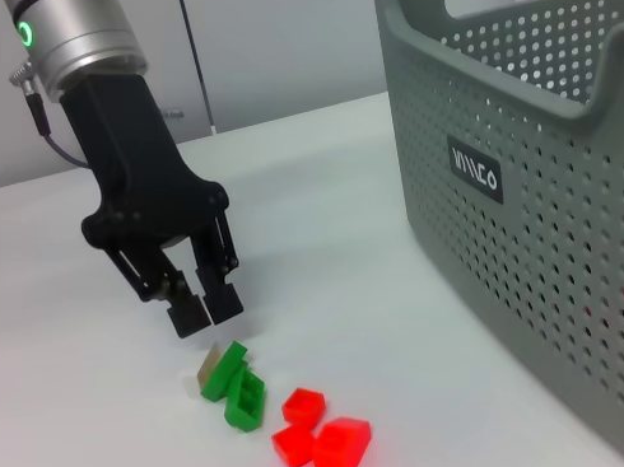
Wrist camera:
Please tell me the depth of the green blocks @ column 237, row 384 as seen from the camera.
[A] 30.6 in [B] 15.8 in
B
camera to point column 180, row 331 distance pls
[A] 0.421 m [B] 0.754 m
A
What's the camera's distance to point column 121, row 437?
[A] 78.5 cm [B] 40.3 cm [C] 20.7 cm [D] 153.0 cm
B
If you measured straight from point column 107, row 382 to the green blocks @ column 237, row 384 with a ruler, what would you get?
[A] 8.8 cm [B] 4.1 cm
A
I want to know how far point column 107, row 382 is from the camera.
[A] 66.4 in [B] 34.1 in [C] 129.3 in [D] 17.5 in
D
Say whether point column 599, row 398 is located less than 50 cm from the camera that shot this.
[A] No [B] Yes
B
